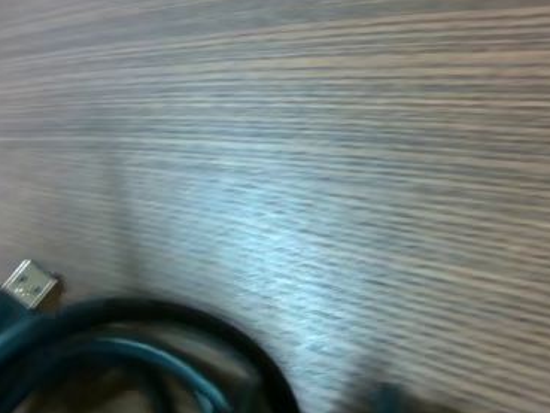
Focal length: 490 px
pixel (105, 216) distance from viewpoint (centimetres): 17.3
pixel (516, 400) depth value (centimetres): 8.6
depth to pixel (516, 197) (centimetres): 10.0
